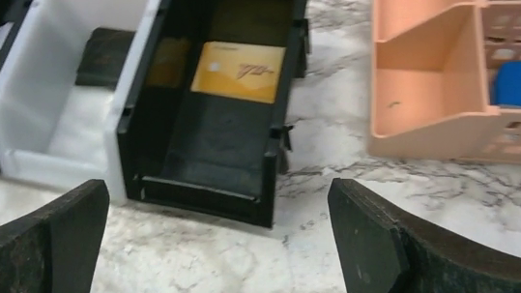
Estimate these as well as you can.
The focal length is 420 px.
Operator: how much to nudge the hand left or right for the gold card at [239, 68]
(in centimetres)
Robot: 1 cm to the right.
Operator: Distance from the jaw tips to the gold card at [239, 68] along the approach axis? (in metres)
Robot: About 0.22 m.
